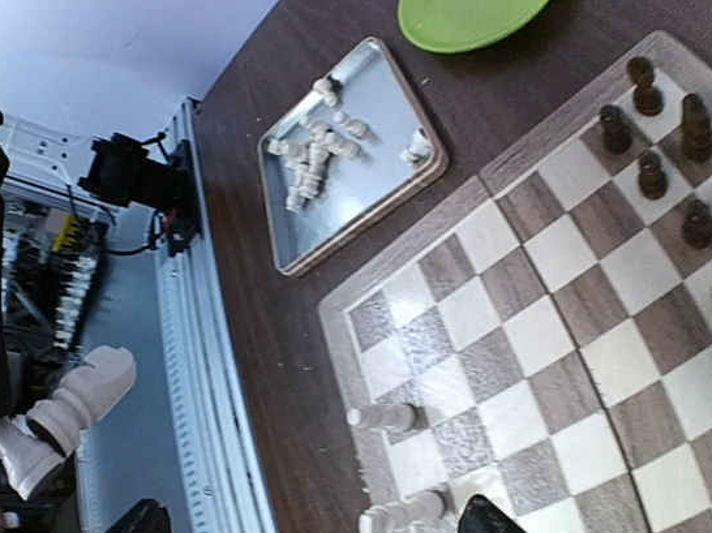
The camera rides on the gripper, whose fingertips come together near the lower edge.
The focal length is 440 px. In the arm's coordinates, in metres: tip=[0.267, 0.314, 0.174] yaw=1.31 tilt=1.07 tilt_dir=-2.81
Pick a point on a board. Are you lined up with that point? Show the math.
Board: at (543, 309)
Where the gripper would land, going straight down: (521, 478)
Error right in the picture ≈ 0.024 m
Error up in the picture ≈ 0.078 m
Picture right, in the arm's axes = (cos(yaw), sin(yaw)) = (cos(1.31), sin(1.31)) = (0.258, 0.966)
Picture up, in the arm's axes = (-sin(yaw), cos(yaw)) = (-0.966, 0.258)
Move = error right · picture right + error up · picture up = 0.024 · (0.258, 0.966) + 0.078 · (-0.966, 0.258) = (-0.069, 0.043) m
New position = tip + move = (0.267, 0.314) + (-0.069, 0.043) = (0.198, 0.357) m
Distance to move = √((-0.069)² + 0.043²) = 0.081 m
Lined up (within 0.02 m)? 0.081 ≥ 0.02, so no
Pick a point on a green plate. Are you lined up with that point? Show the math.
Green plate: at (450, 16)
Where the gripper would land, going straight down: (521, 478)
Error right in the picture ≈ 0.022 m (measured parallel to the ground, though from here the point appears left of the landing spot)
Error up in the picture ≈ 0.328 m
Picture right, in the arm's axes = (cos(yaw), sin(yaw)) = (cos(1.31), sin(1.31)) = (0.258, 0.966)
Picture up, in the arm's axes = (-sin(yaw), cos(yaw)) = (-0.966, 0.258)
Move = error right · picture right + error up · picture up = 0.022 · (0.258, 0.966) + 0.328 · (-0.966, 0.258) = (-0.311, 0.106) m
New position = tip + move = (0.267, 0.314) + (-0.311, 0.106) = (-0.044, 0.420) m
Distance to move = √((-0.311)² + 0.106²) = 0.329 m
Lined up (within 0.02 m)? 0.329 ≥ 0.02, so no
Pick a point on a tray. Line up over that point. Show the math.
Tray: at (369, 185)
Where the gripper would land, going straight down: (521, 478)
Error right in the picture ≈ -0.089 m
Error up in the picture ≈ 0.215 m
Picture right, in the arm's axes = (cos(yaw), sin(yaw)) = (cos(1.31), sin(1.31)) = (0.258, 0.966)
Picture up, in the arm's axes = (-sin(yaw), cos(yaw)) = (-0.966, 0.258)
Move = error right · picture right + error up · picture up = -0.089 · (0.258, 0.966) + 0.215 · (-0.966, 0.258) = (-0.231, -0.031) m
New position = tip + move = (0.267, 0.314) + (-0.231, -0.031) = (0.036, 0.283) m
Distance to move = √((-0.231)² + (-0.031)²) = 0.233 m
Lined up before moving (within 0.02 m)? 0.233 ≥ 0.02, so no
